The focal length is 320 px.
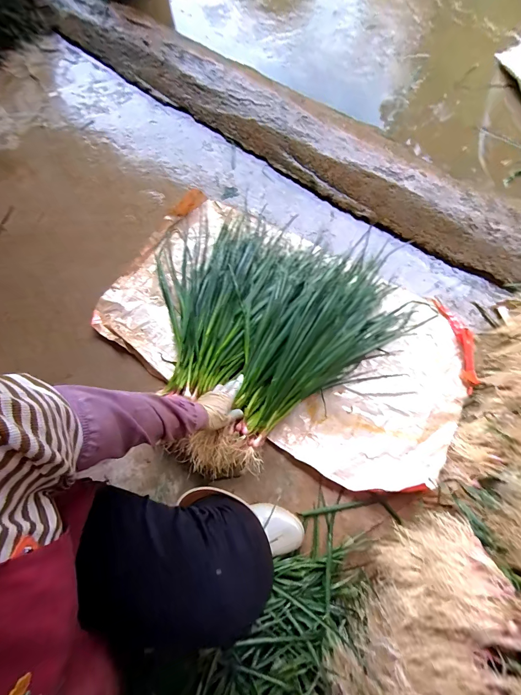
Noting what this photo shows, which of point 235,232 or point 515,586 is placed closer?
point 515,586

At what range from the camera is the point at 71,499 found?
1.328ft

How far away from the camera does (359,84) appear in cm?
121.1

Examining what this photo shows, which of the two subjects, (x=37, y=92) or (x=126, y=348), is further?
(x=37, y=92)

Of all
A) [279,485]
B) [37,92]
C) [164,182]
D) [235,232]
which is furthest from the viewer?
[37,92]

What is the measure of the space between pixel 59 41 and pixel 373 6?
127.8cm

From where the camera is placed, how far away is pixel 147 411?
474 millimetres

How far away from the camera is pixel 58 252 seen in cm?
97.9

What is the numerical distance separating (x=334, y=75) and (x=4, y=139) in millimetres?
1215

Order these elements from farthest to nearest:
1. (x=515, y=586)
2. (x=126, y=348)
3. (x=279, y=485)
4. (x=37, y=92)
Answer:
(x=37, y=92) → (x=126, y=348) → (x=279, y=485) → (x=515, y=586)

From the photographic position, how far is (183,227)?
0.94 metres

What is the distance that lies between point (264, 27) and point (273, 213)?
916mm

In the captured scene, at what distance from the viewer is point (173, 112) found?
107.6cm

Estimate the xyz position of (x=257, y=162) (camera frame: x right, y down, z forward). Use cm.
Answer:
(-1.0, -58.7, 100.2)

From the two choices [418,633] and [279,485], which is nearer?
[418,633]

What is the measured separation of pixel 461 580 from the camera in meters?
0.44

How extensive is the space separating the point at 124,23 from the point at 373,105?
3.180ft

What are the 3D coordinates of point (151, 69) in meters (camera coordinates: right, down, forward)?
(-0.386, -0.980, 1.108)

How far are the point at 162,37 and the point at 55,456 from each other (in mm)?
1546

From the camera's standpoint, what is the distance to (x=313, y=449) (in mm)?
737

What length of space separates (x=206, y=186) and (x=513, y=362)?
97.8cm

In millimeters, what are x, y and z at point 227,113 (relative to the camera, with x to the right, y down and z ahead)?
(-109, -773, 1041)

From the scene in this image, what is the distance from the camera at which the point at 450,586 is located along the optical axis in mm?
444
